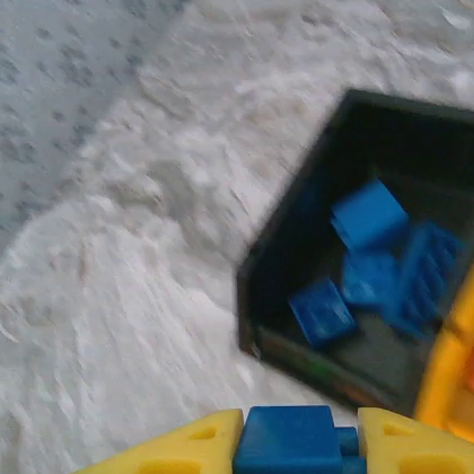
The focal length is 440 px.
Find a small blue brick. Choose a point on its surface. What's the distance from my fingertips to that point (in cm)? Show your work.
Where the fingertips would meet: at (300, 432), depth ≈ 9.3 cm
Small blue brick: at (319, 309), depth ≈ 28.6 cm
Ahead = object depth − fingertip depth = 28.6 − 9.3 = 19.3 cm
Right of the fingertips ≈ 1.5 cm
Down from the fingertips ≈ -0.7 cm
Total distance = √(ahead² + right² + down²) = √(19.3² + 1.5² + (-0.7)²) = 19.4 cm
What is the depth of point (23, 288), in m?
0.431
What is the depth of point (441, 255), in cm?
26.8
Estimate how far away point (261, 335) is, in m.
0.273
